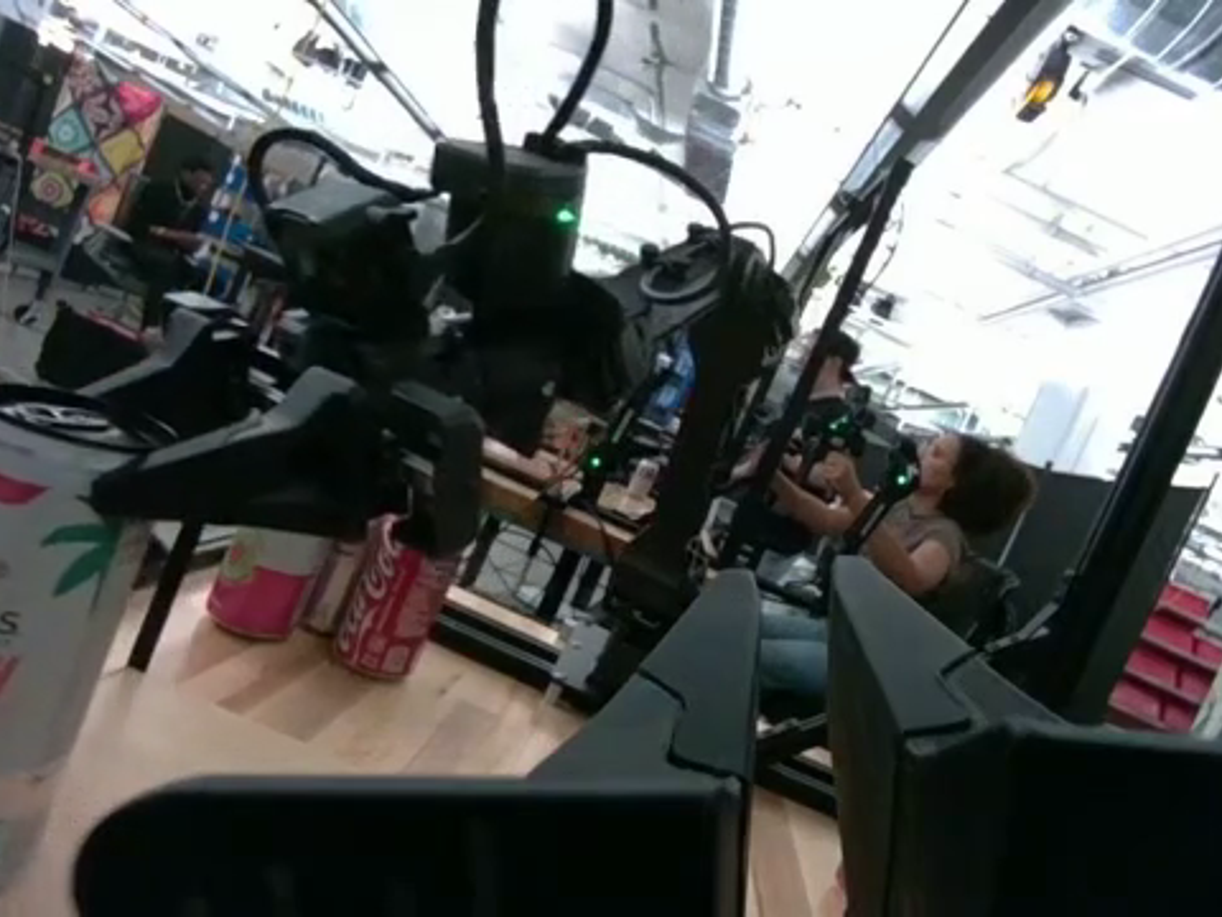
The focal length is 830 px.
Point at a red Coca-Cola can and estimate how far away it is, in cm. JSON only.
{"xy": [406, 576], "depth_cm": 63.6}
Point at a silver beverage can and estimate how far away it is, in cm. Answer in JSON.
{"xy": [337, 582], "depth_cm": 66.5}
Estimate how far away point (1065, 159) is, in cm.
411.3
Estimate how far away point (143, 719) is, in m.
0.399
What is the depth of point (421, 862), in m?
0.036
